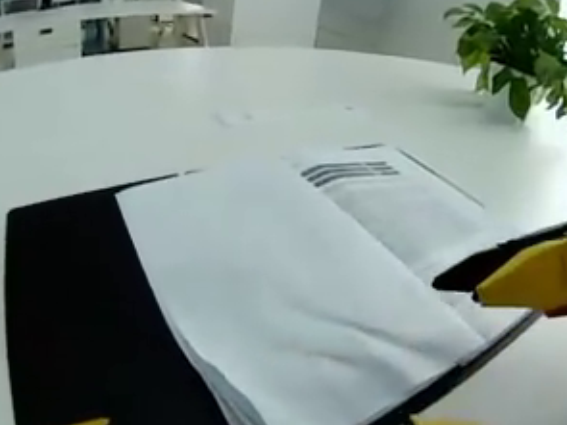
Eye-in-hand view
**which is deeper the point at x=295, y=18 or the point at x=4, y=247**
the point at x=295, y=18

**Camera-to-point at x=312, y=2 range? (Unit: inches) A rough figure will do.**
Roughly 115 in.

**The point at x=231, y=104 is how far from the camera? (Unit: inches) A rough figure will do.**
It's 25 in away.

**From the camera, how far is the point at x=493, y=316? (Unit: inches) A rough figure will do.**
Estimated at 11 in.

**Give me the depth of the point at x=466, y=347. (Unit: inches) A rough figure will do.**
10 in.

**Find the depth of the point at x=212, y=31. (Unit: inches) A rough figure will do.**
Roughly 115 in from the viewpoint.

